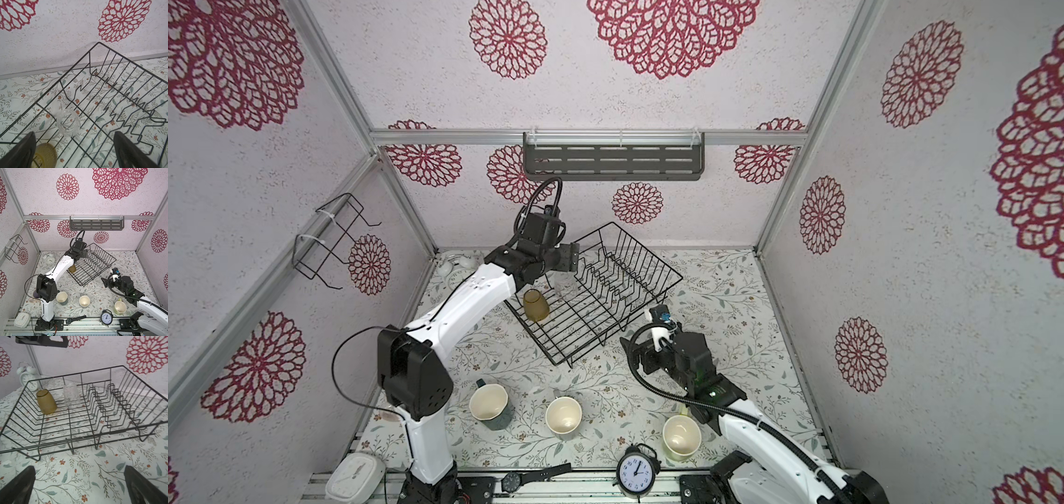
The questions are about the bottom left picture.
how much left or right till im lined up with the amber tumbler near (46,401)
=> My estimate is 137 mm left.
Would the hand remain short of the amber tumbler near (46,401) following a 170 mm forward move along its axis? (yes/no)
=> yes
